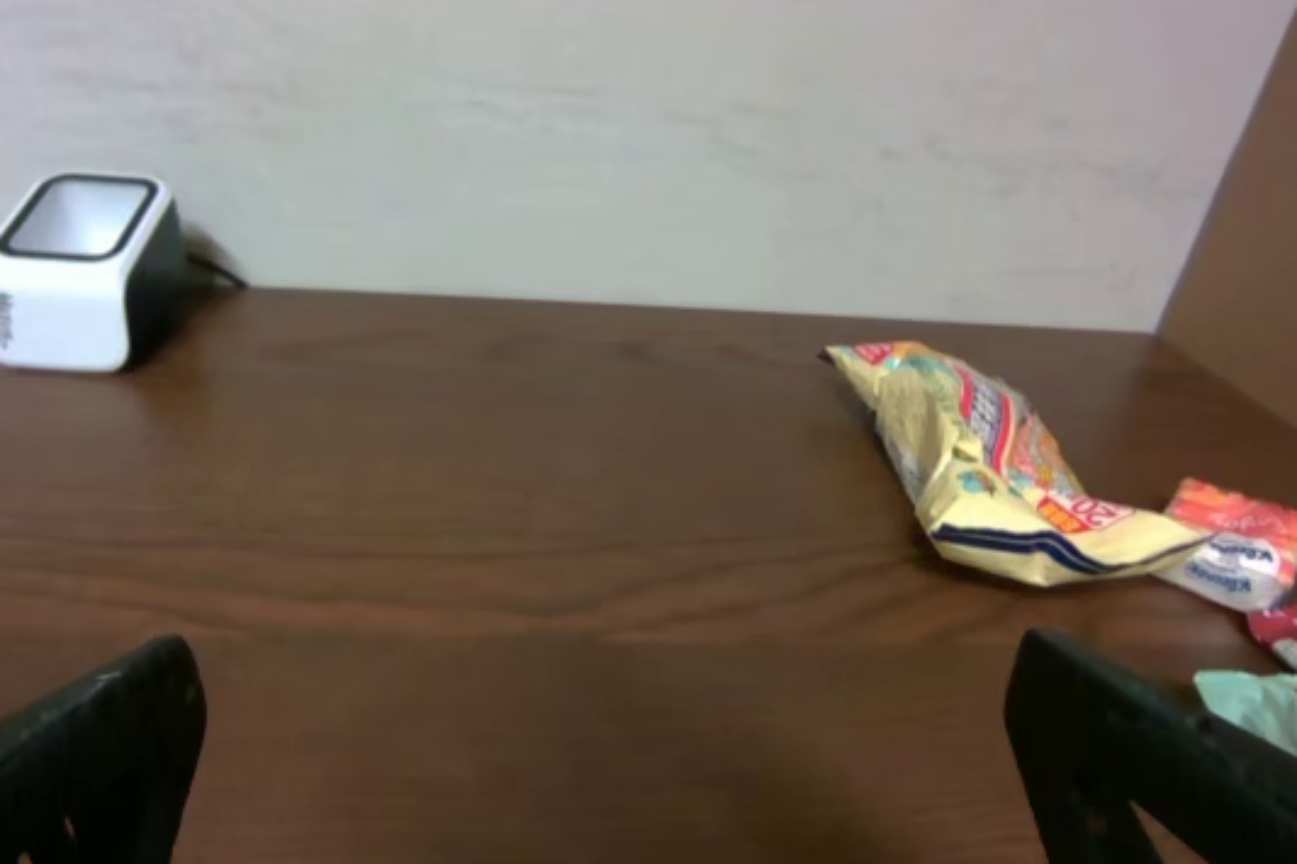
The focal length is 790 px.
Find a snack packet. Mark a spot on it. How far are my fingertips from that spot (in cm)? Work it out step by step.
Where the fingertips would meet: at (592, 712), depth ≈ 9.5 cm
Snack packet: at (1008, 514), depth ≈ 32.6 cm
Forward = object depth - fingertip depth = 32.6 - 9.5 = 23.1 cm
Right of the fingertips ≈ 17.2 cm
Down from the fingertips ≈ 0.3 cm
Distance = sqrt(forward^2 + right^2 + down^2) = sqrt(23.1^2 + 17.2^2 + 0.3^2) = 28.8 cm
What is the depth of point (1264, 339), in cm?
55.5
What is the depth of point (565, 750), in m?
0.274
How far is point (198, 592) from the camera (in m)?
0.322
